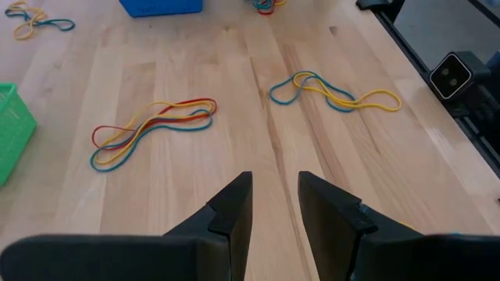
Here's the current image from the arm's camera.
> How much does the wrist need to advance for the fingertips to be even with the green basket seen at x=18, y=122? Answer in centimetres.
17.7 cm
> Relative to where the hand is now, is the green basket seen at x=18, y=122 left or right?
left
